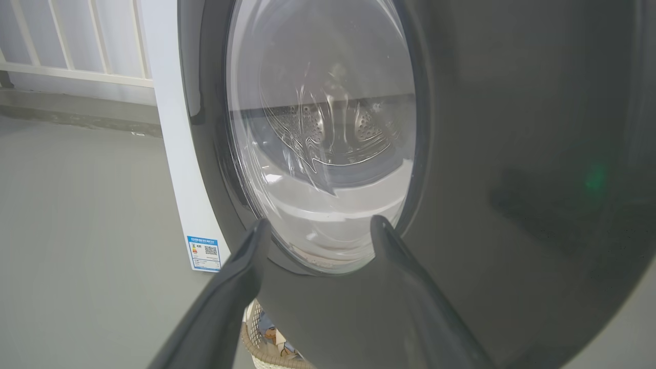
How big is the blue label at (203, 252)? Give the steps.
Real span ≈ 7.1 cm
Opposite edges: (189, 255), (219, 250)
Span in the image = √((219 - 189)² + (255 - 250)²) = 30 px
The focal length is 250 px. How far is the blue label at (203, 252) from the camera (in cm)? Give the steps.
Depth = focal length · real span / span in the image = 250 · 7.1 / 30 = 59.2 cm
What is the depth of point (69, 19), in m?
1.045
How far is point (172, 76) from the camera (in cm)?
37.7
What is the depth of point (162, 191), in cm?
85.4
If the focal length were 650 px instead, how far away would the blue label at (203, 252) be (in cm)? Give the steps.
Depth = focal length · real span / span in the image = 650 · 7.1 / 30 = 153.8 cm
